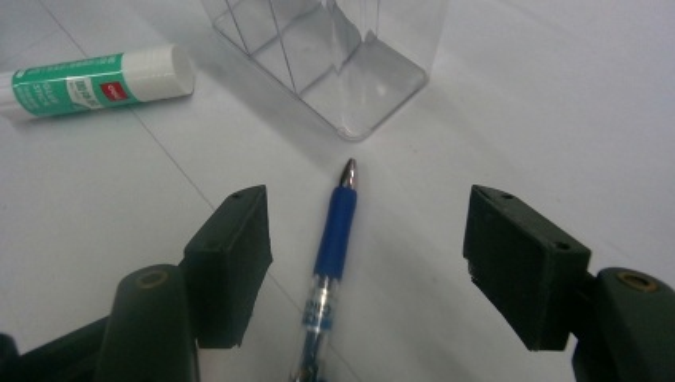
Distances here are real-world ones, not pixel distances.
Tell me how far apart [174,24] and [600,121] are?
0.243 m

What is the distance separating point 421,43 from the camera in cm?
16.2

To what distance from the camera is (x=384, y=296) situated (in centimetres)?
14.1

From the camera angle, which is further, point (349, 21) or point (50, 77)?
point (50, 77)

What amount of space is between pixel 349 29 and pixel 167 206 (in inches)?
4.59

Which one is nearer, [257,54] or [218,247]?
[218,247]

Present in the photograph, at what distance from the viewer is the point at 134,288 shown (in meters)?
0.062

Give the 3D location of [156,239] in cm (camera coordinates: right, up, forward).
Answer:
(-8.3, -2.3, 15.8)

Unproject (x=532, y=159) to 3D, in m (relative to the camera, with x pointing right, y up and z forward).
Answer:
(0.090, 0.014, 0.159)

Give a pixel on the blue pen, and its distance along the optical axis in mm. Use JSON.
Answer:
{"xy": [335, 239], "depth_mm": 143}

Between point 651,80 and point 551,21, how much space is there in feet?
0.189

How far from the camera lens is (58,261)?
157 mm

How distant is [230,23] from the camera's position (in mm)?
206

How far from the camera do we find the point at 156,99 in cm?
18.3

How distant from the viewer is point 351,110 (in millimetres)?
174

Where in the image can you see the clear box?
(335, 64)

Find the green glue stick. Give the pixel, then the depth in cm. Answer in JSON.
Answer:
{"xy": [96, 85], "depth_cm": 17.0}

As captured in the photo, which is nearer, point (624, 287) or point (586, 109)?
point (624, 287)

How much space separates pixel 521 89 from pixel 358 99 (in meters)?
0.083

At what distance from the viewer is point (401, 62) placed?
7.36 inches
